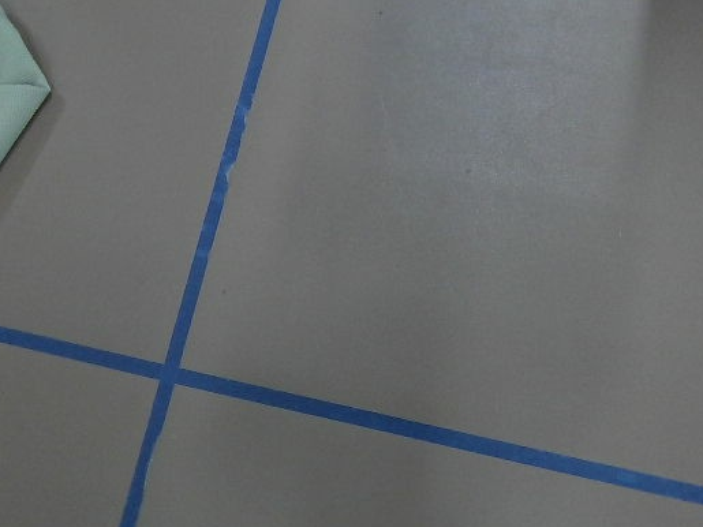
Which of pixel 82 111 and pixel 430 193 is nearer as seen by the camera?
pixel 430 193

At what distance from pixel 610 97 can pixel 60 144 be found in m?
0.367

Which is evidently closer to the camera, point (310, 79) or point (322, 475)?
point (322, 475)

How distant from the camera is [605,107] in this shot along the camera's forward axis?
0.400 metres

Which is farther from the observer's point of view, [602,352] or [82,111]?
[82,111]

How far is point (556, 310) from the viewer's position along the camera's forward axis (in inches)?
15.00

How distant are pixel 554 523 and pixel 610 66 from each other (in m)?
0.286

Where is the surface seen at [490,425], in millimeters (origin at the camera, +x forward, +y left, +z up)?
(374, -83, -96)

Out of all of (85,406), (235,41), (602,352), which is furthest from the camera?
(235,41)

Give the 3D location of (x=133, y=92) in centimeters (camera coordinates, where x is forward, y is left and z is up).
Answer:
(43.7, 14.9, 11.7)

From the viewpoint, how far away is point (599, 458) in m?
0.364

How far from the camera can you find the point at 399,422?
0.380 metres

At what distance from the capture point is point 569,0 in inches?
16.34

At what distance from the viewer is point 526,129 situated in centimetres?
40.3

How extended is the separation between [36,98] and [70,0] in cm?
7.7

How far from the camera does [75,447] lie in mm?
397

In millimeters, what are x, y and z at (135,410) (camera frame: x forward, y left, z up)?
(397, 134, -91)

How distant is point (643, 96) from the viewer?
1.307ft

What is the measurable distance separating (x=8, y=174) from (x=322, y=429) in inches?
10.77

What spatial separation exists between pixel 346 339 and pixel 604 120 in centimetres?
21.5

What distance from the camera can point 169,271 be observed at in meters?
0.411

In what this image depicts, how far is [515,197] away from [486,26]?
119 mm

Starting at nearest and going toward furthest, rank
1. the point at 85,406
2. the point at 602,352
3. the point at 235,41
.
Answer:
the point at 602,352 → the point at 85,406 → the point at 235,41
